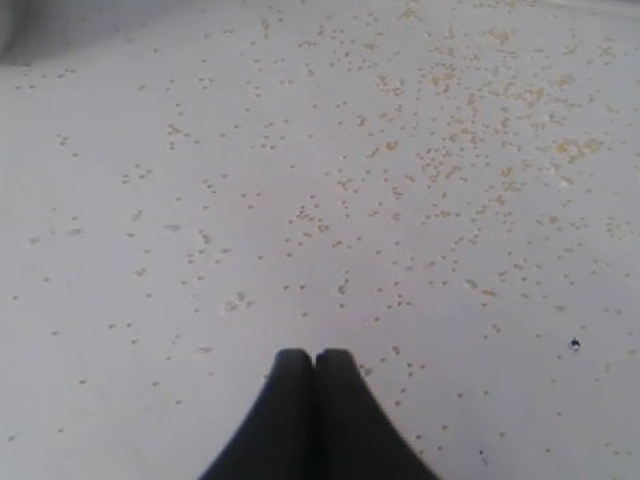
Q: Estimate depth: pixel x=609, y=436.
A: 29.2 cm
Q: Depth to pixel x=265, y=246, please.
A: 29.8 cm
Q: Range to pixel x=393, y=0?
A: 34.0 cm
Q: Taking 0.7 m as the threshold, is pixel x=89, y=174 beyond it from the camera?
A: No
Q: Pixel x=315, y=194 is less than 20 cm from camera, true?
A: No
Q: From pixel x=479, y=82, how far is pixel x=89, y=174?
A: 19.2 cm
